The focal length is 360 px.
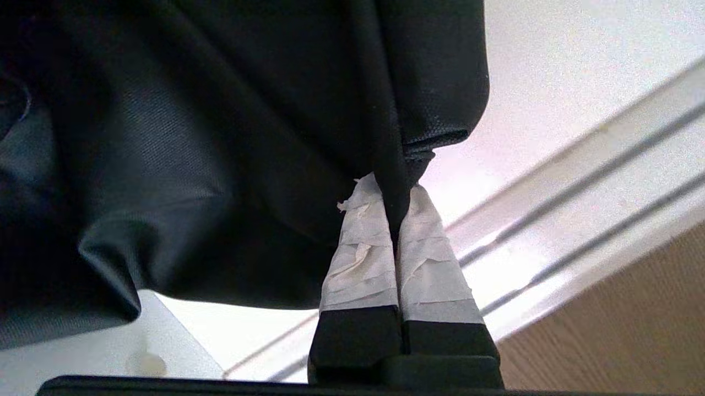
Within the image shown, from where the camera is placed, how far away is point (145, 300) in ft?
0.84

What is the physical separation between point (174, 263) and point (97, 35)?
135 millimetres

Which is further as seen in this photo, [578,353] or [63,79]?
[578,353]

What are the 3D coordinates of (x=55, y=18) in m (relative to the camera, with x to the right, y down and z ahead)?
(-0.151, -0.094, 0.184)

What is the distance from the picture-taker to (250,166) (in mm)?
212

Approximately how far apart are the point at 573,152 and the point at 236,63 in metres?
0.22

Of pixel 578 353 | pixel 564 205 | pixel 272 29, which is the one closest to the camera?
pixel 272 29

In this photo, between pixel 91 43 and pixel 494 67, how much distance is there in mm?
226

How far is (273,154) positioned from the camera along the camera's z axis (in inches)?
8.18

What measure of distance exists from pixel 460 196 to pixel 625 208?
0.386ft

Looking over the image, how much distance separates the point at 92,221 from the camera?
210 millimetres

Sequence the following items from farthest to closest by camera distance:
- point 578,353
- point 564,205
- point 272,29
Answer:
point 578,353
point 564,205
point 272,29

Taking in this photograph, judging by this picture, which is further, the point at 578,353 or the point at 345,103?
the point at 578,353

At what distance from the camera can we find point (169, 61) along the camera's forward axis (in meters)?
0.19

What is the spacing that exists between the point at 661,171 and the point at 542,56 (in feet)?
0.38

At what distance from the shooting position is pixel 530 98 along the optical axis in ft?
0.76

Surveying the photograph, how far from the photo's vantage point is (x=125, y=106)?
0.19 m

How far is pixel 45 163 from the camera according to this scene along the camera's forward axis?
0.674ft

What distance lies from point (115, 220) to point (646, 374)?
462 millimetres

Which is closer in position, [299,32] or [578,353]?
[299,32]

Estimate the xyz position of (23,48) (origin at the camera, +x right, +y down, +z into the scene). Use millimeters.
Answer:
(-172, -81, 190)

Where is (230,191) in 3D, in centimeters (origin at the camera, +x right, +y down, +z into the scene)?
(-7.3, -0.7, 21.8)

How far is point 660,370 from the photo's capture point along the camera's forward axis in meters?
0.34
